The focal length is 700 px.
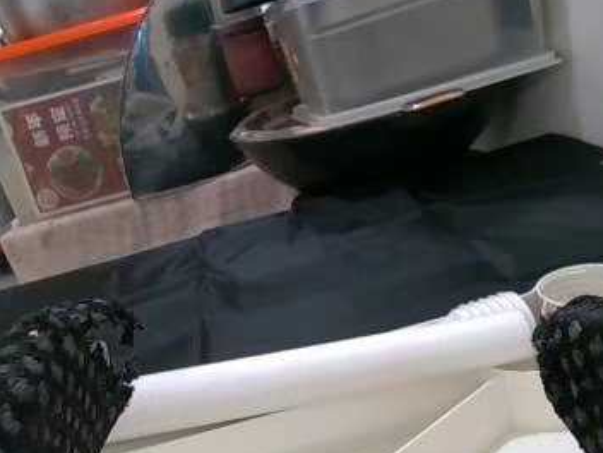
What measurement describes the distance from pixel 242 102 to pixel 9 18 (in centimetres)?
41.0

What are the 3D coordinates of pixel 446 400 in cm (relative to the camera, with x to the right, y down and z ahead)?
(7.1, 8.6, 33.7)

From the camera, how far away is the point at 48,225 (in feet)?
3.704

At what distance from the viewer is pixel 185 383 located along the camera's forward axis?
1.149 ft

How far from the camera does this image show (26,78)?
42.83 inches

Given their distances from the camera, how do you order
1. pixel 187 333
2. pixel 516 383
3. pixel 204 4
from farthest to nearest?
pixel 204 4 → pixel 187 333 → pixel 516 383

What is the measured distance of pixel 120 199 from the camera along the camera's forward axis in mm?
1145

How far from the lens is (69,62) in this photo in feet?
3.565

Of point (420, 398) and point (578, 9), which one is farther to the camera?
point (578, 9)

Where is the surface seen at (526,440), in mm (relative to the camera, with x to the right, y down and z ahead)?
(103, 99, 316)

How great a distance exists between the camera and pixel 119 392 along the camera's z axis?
0.302ft

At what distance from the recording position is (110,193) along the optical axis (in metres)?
1.149

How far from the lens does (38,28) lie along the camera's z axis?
1137 mm

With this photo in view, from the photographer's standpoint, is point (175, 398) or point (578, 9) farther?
point (578, 9)

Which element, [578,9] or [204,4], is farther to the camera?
[204,4]

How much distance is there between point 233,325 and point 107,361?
1.522ft

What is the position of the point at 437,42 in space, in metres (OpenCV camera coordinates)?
(0.142, -0.192, 0.746)

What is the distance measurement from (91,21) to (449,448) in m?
1.016

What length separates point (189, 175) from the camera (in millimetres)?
1133

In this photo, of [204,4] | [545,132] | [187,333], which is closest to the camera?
[187,333]

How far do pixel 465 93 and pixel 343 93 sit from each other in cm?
12.6

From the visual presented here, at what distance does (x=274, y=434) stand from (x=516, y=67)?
533 millimetres

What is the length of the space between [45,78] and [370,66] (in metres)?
0.592
